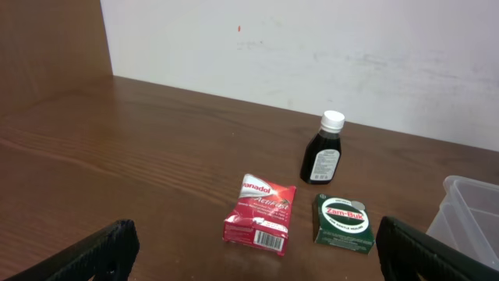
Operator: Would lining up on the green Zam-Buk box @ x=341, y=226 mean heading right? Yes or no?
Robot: yes
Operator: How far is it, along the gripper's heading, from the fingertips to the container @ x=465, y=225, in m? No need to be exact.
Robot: It's 0.09 metres.
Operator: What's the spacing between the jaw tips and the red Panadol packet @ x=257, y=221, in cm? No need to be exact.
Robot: 18 centimetres.
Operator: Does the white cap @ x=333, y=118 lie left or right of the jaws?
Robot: For the white cap @ x=333, y=118, it's right.
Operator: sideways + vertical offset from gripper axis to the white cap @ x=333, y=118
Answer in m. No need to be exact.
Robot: To line the gripper up with the white cap @ x=333, y=118 in its own frame, it should move 0.11 metres to the right and 0.05 metres down.
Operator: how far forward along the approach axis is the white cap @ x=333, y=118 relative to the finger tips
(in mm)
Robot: The white cap @ x=333, y=118 is 244 millimetres ahead.
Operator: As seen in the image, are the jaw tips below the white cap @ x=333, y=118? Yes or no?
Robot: Yes.
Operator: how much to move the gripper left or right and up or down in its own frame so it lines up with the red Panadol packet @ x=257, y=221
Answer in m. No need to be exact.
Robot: The gripper should go 0.01 metres to the right and 0.12 metres down.
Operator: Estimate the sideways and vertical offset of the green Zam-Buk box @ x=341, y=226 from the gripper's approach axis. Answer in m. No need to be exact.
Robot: Aligning the claw with the green Zam-Buk box @ x=341, y=226 in the gripper frame takes 0.10 metres to the right and 0.14 metres down.
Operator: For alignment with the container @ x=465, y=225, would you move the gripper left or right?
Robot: Right, judging by the image.
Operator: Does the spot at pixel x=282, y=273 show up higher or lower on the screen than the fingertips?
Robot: The spot at pixel x=282, y=273 is lower in the photo.
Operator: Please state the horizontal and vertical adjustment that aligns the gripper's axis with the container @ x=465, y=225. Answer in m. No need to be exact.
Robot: To line the gripper up with the container @ x=465, y=225 in its own frame, it should move 0.18 metres to the right and 0.08 metres down.
